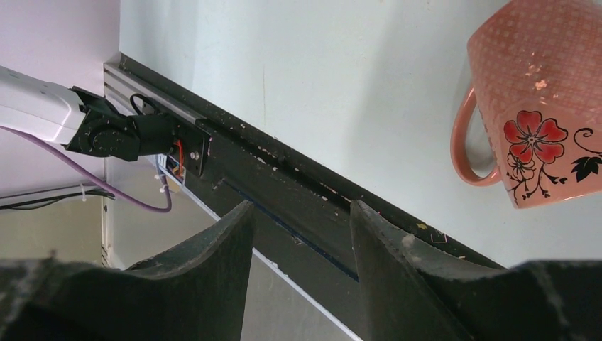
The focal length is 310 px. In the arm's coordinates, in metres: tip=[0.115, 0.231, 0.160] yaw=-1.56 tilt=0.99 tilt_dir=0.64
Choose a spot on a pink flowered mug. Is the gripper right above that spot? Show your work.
Pink flowered mug: at (536, 44)
Going straight down, the gripper lands at: (418, 173)
Offset right in the picture ~ 0.079 m
Offset up in the picture ~ 0.078 m
Picture right, in the arm's axes = (cos(yaw), sin(yaw)) = (cos(-1.56), sin(-1.56)) = (0.011, -1.000)
Picture up, in the arm's axes = (-sin(yaw), cos(yaw)) = (1.000, 0.011)
Move = offset right * picture right + offset up * picture up = 0.079 * (0.011, -1.000) + 0.078 * (1.000, 0.011) = (0.079, -0.078) m
Target = tip + move = (0.115, 0.231) + (0.079, -0.078) = (0.194, 0.153) m
Length of the move = sqrt(0.079**2 + (-0.078)**2) = 0.111 m
Lined up (within 0.02 m)? 0.111 >= 0.02, so no
